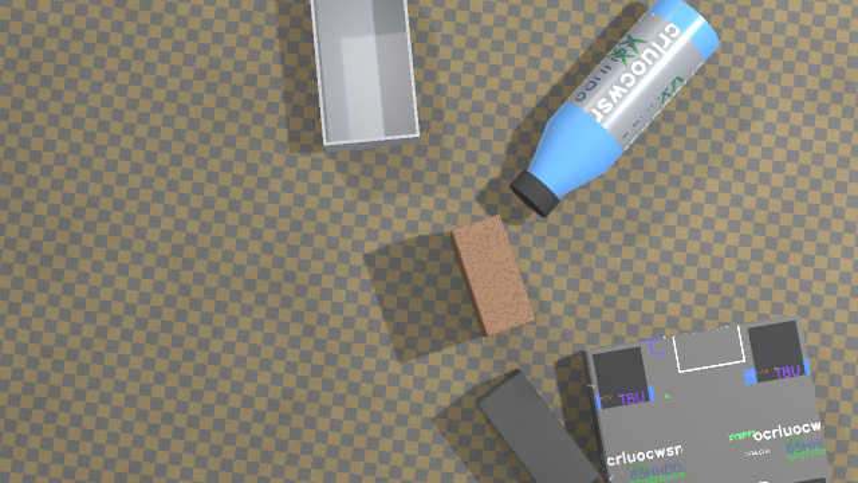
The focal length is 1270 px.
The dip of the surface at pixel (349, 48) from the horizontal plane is 0°.
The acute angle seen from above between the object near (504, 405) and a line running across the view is 53°.
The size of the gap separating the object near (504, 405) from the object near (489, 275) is 1.0 in.
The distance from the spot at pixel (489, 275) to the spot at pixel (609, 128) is 4.7 in.
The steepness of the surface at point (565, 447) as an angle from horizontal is 0°.
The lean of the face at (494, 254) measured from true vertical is 90°.
